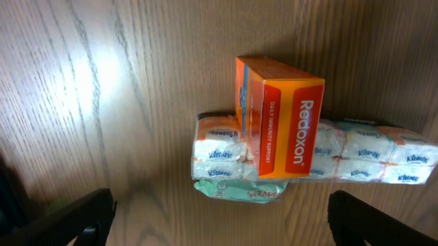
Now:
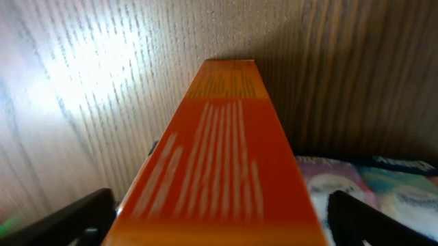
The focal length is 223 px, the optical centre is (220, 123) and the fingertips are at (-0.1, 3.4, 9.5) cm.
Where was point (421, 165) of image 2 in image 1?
[370, 121]
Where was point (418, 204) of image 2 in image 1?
[366, 134]
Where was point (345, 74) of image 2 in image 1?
[321, 64]
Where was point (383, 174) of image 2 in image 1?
[347, 124]
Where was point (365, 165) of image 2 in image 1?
[338, 121]
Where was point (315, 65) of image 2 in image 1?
[303, 60]
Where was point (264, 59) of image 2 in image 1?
[273, 56]
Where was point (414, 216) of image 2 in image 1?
[364, 139]
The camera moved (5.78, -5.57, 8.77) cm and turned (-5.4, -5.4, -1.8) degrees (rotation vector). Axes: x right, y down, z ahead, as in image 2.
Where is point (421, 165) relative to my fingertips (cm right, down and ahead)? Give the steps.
In image 1: (370, 121)
Lens distortion: small
Without the rotation = (370, 121) rotated by (5.4, 5.4, 1.8) degrees = (404, 104)
Parallax in y = 104 - 165 = -61 px
Pixels from centre = 104 - 123 = -19 px
Depth = (focal length * move down - pixels from centre * move ahead) / parallax = (223 * (-5.57) - (-19) * 8.77) / (-61) = (-1242.11 - (-166.63)) / (-61) = -1075.48 / (-61) = 17.6 cm
Right of the camera = (x - centre x) * depth / focal length = (421 - 220) * 17.6 / 223 = 15.9 cm
Down from the camera = (y - centre y) * depth / focal length = (165 - 123) * 17.6 / 223 = 3.3 cm
From the fingertips = (right, down, depth) - fingertips = (15.9, 3.3, 17.6) - (-0.1, 3.4, 9.5) = (16.0, -0.1, 8.1) cm
Between the fingers? no
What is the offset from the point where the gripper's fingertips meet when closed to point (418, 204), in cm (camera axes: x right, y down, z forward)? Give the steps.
In image 1: (366, 134)
Lens distortion: small
Without the rotation = (366, 134) rotated by (5.4, 5.4, 1.8) degrees = (398, 118)
Parallax in y = 118 - 204 = -86 px
Pixels from centre = 118 - 123 = -5 px
Depth = (focal length * move down - pixels from centre * move ahead) / parallax = (223 * (-5.57) - (-5) * 8.77) / (-86) = (-1242.11 - (-43.85)) / (-86) = -1198.26 / (-86) = 13.9 cm
Right of the camera ≈ 12.5 cm
Down from the camera ≈ 5.2 cm
From the fingertips = (right, down, depth) - fingertips = (12.5, 5.2, 13.9) - (-0.1, 3.4, 9.5) = (12.6, 1.8, 4.4) cm
Between the fingers? no
